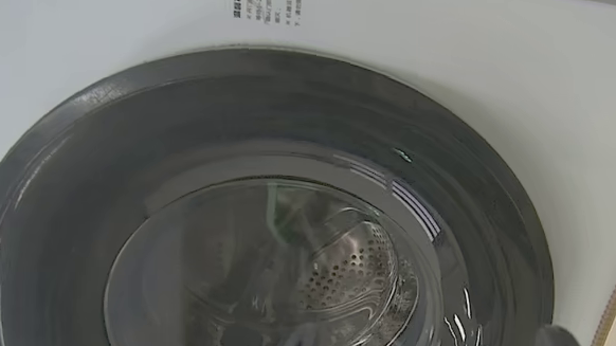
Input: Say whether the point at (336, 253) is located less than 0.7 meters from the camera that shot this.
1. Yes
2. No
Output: 1
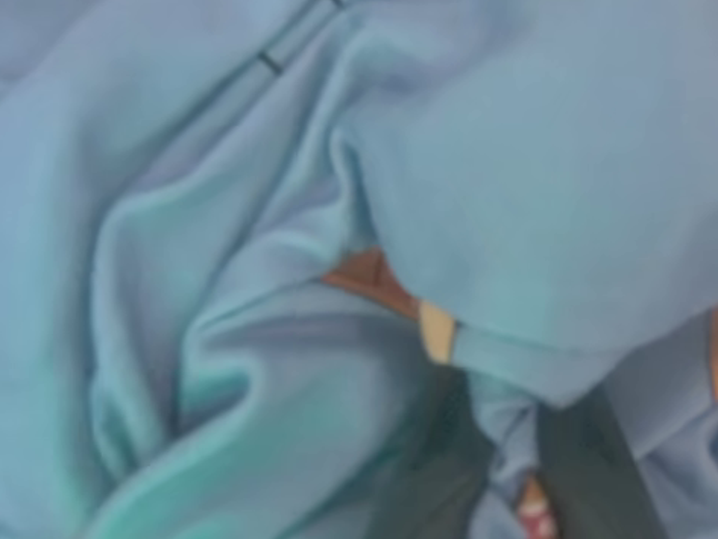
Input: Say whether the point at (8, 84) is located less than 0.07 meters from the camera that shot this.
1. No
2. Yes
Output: 1
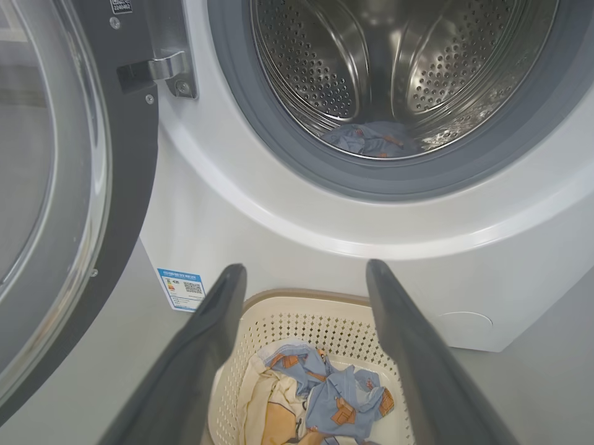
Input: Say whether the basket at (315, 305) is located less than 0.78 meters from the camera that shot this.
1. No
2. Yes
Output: 2
